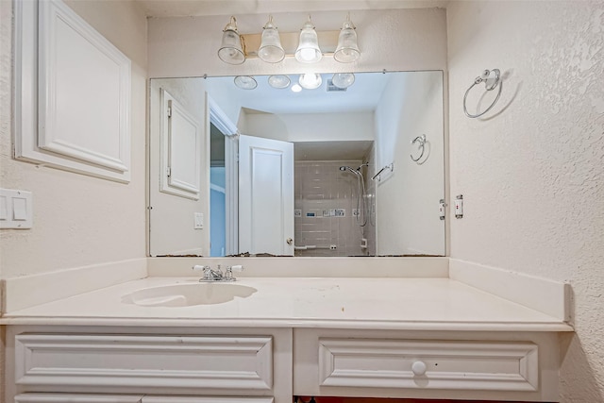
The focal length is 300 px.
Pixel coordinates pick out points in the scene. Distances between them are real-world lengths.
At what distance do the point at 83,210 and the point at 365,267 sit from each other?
1.23m

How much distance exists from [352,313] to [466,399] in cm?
38

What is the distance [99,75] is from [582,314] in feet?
5.78

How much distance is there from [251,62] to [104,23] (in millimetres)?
643

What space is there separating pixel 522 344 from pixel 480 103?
0.88 meters

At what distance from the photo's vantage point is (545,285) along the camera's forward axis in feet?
2.76

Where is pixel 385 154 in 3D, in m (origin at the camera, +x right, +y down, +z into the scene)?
(0.44, -0.25, 1.56)

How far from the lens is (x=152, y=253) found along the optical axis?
1533mm

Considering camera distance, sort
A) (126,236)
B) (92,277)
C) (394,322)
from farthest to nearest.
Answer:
(126,236), (92,277), (394,322)

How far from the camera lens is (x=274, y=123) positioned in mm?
1589

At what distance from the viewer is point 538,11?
2.87ft

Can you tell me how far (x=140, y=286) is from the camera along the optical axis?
129cm

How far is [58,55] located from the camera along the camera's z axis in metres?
1.00

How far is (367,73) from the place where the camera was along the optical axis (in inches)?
60.6

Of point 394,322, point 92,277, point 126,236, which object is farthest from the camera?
point 126,236

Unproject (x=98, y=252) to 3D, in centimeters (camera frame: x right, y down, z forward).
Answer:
(-82, 20, 120)

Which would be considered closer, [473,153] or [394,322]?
[394,322]

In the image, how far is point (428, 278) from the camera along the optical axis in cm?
144

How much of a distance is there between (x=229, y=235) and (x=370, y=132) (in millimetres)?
919

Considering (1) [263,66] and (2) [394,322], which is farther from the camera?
(1) [263,66]

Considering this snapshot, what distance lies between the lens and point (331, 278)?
1.44 meters

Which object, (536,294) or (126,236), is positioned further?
(126,236)

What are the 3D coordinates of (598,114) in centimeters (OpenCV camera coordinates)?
(69, -20, 69)
